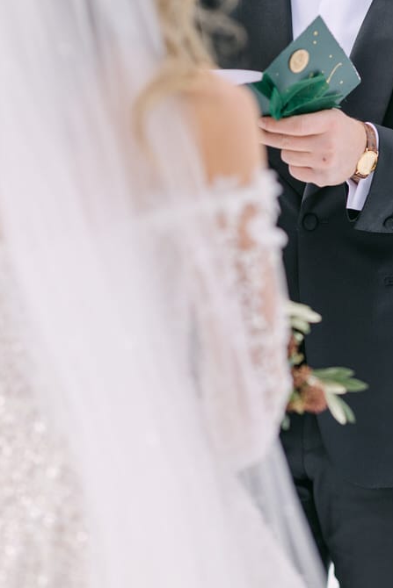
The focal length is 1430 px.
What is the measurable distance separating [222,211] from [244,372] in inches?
9.1

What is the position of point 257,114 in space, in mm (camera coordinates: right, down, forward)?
(90, -266, 2100)

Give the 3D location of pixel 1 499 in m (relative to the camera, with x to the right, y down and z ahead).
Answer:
(-0.26, 0.27, 1.94)

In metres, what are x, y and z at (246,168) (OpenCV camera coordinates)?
(0.06, -0.16, 1.85)

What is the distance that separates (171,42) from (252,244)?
0.28 meters

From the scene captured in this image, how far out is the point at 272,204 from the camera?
191cm

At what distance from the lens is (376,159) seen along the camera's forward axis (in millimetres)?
2436

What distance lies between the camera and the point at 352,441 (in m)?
2.65

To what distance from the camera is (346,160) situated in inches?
94.0

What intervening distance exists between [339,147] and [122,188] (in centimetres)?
65

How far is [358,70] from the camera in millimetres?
2614

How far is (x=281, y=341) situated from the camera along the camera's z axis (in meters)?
1.96

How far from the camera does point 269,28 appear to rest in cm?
270

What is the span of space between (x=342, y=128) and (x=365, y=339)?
0.47 m

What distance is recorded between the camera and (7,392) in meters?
1.95

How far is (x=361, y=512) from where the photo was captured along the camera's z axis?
2.70m

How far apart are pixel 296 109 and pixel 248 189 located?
515 mm
